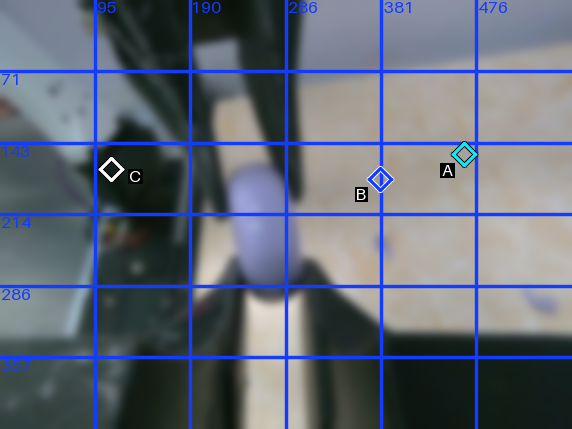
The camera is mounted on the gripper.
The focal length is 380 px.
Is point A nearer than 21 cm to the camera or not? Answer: no
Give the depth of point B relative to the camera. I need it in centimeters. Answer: 50.5 cm
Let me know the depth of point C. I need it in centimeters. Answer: 41.0 cm
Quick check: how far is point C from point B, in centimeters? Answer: 33.1 cm
